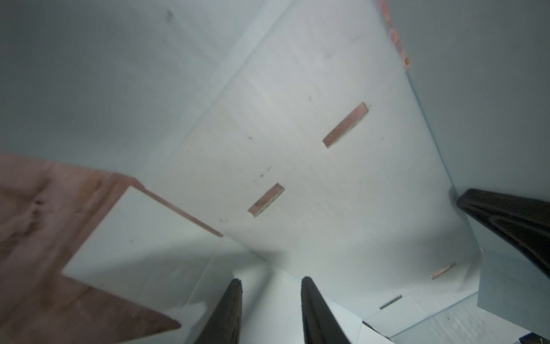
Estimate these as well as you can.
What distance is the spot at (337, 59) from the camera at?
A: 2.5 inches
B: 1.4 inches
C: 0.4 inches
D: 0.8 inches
A
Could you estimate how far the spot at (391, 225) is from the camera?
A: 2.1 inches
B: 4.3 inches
B
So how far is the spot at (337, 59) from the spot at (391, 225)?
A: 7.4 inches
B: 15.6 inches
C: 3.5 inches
C
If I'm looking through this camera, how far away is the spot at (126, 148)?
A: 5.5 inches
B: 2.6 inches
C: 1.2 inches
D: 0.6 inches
B
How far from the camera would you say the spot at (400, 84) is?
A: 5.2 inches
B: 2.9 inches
B
